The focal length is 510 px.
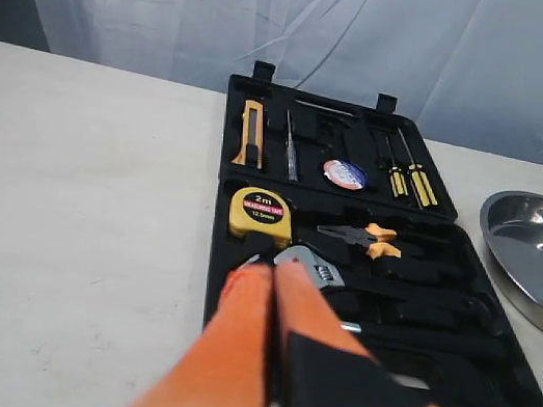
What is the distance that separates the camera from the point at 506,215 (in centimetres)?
63.2

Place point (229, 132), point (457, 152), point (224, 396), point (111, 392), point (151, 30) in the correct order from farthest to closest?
point (457, 152)
point (151, 30)
point (229, 132)
point (111, 392)
point (224, 396)

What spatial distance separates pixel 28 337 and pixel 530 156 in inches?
33.15

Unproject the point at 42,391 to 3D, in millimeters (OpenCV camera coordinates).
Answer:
(-145, 119, 335)

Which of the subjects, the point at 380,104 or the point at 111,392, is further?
the point at 380,104

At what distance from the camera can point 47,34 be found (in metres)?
0.735

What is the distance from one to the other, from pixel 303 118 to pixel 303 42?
157mm

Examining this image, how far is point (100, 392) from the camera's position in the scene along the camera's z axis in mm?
346

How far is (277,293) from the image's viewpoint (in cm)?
10.0

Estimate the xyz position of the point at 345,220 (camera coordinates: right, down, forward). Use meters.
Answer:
(0.074, 0.017, 0.515)

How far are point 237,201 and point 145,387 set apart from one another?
17.7 cm

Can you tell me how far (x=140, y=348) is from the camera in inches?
14.85

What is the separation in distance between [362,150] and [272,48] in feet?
0.730

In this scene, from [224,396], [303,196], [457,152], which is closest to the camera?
[224,396]

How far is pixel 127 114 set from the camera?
0.586 metres

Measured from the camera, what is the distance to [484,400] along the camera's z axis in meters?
0.392

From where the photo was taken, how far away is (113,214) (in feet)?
1.525

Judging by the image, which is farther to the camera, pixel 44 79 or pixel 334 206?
pixel 44 79

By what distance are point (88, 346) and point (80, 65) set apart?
1.308 ft

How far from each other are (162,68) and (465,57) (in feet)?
1.497

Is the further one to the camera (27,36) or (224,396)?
(27,36)

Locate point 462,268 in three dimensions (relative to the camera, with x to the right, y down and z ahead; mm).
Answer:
(187, 63, 512)

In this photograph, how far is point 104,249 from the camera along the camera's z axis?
17.01 inches
